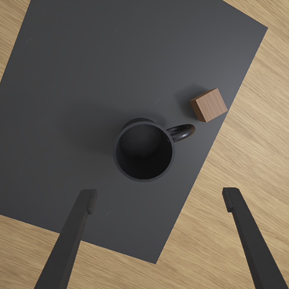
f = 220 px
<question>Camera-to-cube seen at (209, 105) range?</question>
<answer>29.6 cm</answer>
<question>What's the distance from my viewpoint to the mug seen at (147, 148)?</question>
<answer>33.2 cm</answer>
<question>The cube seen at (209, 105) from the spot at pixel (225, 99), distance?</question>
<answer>5.2 cm</answer>
